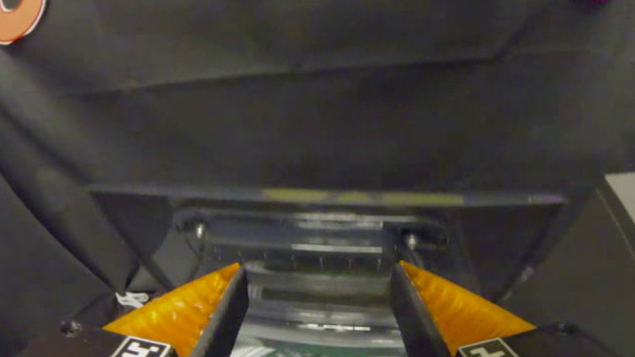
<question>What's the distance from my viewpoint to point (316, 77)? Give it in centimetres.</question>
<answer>44.4</answer>
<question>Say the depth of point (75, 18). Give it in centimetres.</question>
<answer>34.7</answer>
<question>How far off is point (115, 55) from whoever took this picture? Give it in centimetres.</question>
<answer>40.9</answer>
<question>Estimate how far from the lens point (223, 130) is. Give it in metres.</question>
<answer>0.519</answer>
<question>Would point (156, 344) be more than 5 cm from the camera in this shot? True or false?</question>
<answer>true</answer>
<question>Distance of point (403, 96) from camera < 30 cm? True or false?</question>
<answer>false</answer>
